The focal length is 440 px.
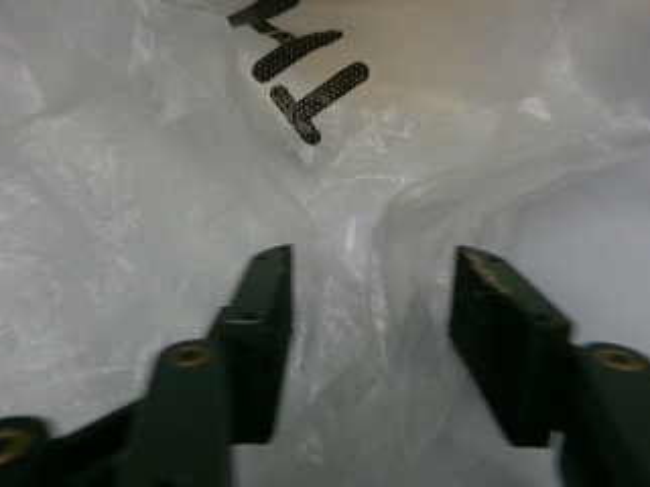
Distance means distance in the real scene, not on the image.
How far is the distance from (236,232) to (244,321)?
0.302 ft

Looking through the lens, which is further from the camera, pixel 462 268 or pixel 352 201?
pixel 352 201

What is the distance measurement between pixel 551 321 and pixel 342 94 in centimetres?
13.1

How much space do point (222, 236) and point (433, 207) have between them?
0.076 m

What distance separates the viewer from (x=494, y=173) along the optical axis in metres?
0.158

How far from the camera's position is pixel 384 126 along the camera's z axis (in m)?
0.171

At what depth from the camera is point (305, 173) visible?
16.7cm

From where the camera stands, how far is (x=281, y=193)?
165mm

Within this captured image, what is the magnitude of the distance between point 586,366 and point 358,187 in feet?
0.350

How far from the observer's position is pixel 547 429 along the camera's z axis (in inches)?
2.98

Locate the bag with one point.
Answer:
[153, 183]

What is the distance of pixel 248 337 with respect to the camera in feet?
0.237

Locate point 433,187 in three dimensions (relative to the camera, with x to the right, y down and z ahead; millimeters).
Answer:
(38, -19, 153)

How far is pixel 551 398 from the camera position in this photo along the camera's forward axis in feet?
0.241

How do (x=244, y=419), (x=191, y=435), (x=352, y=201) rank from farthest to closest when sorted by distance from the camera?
(x=352, y=201)
(x=244, y=419)
(x=191, y=435)

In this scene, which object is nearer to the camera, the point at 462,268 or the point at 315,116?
the point at 462,268

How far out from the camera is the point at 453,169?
159 mm

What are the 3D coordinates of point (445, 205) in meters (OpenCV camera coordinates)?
(0.041, -0.013, 0.150)
